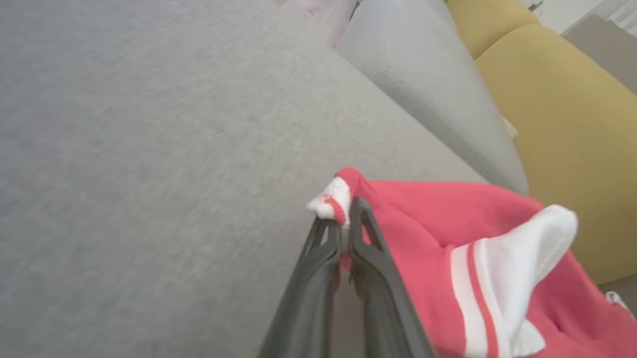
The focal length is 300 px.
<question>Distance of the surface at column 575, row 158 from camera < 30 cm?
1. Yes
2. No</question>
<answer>2</answer>
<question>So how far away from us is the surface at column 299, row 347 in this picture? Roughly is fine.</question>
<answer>6 cm</answer>
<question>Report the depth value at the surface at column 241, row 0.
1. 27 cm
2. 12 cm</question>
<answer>1</answer>
